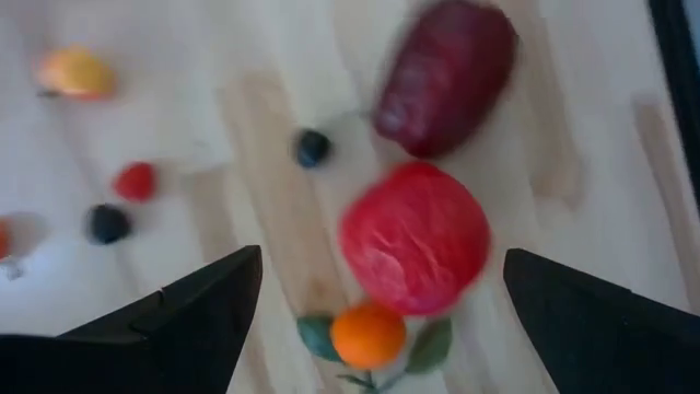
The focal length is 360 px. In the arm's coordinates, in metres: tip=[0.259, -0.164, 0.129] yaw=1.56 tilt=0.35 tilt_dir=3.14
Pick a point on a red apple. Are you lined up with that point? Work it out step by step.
Red apple: at (416, 235)
Where the gripper would land: (375, 241)
Gap right in the picture ≈ 0.019 m
Gap up in the picture ≈ 0.003 m
Picture right, in the arm's axes = (cos(yaw), sin(yaw)) = (cos(1.56), sin(1.56)) = (0.011, 1.000)
Picture up, in the arm's axes = (-sin(yaw), cos(yaw)) = (-1.000, 0.011)
Move = gap right × picture right + gap up × picture up = 0.019 × (0.011, 1.000) + 0.003 × (-1.000, 0.011) = (-0.003, 0.019) m
New position = tip + move = (0.259, -0.164) + (-0.003, 0.019) = (0.256, -0.145) m
Distance to move = √((-0.003)² + 0.019²) = 0.019 m
Lined up (within 0.02 m)? 0.019 < 0.02, so yes
